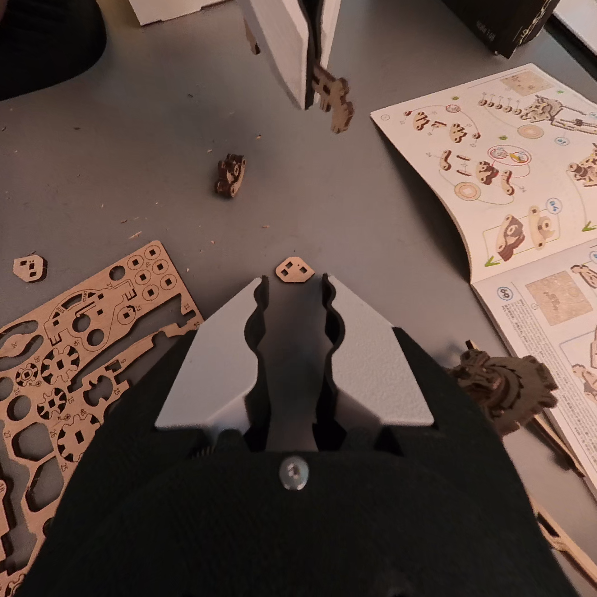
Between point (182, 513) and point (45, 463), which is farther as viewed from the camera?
point (45, 463)

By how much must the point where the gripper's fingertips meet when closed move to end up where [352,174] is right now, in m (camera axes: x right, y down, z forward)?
(0.040, -0.075, 0.025)

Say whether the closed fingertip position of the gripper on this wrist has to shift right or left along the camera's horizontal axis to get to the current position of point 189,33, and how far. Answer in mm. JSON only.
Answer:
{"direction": "left", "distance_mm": 96}

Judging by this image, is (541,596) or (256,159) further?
(256,159)

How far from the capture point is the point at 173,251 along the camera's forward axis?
0.166 meters

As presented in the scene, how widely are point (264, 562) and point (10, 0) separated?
41.2 cm

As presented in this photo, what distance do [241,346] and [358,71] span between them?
0.245 metres

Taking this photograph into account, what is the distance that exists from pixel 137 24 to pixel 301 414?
1.175ft

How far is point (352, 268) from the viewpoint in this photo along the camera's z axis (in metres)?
0.159

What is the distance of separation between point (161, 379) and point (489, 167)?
214 mm

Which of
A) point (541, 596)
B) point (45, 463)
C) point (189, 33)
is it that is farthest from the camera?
point (189, 33)

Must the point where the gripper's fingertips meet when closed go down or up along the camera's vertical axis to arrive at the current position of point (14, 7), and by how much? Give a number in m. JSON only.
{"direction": "up", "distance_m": 0.228}

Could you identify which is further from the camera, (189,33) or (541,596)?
(189,33)

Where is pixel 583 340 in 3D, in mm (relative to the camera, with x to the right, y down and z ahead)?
(161, 24, 142)

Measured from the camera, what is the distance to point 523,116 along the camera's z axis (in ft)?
0.578

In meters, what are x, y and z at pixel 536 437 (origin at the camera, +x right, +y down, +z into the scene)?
(0.124, 0.073, 0.130)

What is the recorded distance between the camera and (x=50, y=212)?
0.176 meters

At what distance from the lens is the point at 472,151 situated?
0.168 meters

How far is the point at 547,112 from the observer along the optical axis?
0.175m

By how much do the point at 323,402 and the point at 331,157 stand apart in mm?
167

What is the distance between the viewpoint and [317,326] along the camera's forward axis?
0.150m

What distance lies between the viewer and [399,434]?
61 mm

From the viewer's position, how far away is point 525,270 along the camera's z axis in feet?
0.505

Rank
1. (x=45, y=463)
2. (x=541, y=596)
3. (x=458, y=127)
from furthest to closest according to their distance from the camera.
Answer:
1. (x=458, y=127)
2. (x=45, y=463)
3. (x=541, y=596)

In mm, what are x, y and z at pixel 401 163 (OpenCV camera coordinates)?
(74, -97, 180)

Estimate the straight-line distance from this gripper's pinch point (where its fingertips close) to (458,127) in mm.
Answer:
160

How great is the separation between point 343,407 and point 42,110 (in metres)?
0.315
